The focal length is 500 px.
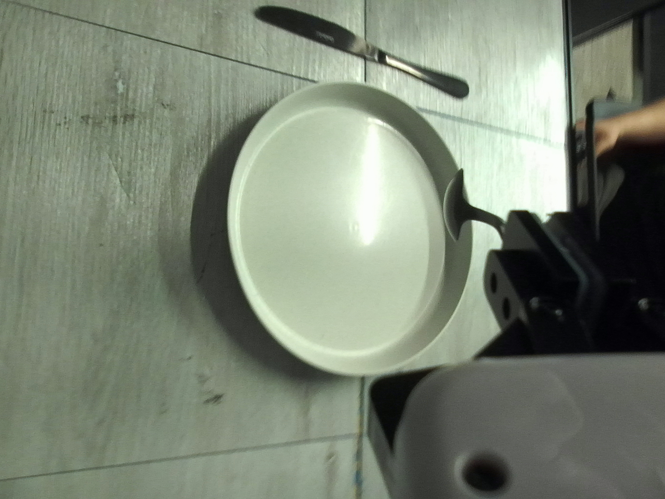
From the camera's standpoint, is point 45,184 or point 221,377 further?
point 221,377

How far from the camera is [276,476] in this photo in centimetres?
40.7

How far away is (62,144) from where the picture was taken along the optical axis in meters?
0.36

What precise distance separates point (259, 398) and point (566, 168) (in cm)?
47.2

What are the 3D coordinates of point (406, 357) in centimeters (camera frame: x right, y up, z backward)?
(6.7, -9.8, -45.0)

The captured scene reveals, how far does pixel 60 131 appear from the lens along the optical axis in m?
0.36

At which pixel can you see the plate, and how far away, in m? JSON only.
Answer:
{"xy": [335, 232], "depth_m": 0.454}

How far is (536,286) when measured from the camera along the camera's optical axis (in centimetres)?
12.7

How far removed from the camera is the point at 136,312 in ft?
1.21

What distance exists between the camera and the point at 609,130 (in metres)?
0.64

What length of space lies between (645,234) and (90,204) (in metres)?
0.68

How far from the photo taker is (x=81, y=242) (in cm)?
35.7

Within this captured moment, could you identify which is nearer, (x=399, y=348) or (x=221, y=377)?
(x=221, y=377)

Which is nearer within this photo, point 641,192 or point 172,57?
point 172,57

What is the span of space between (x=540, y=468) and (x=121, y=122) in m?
0.39

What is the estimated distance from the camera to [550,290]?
0.393ft

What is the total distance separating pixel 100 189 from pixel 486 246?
0.38m

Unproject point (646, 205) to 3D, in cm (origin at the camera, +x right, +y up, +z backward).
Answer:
(43.9, 6.1, -68.8)

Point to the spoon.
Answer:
(456, 207)
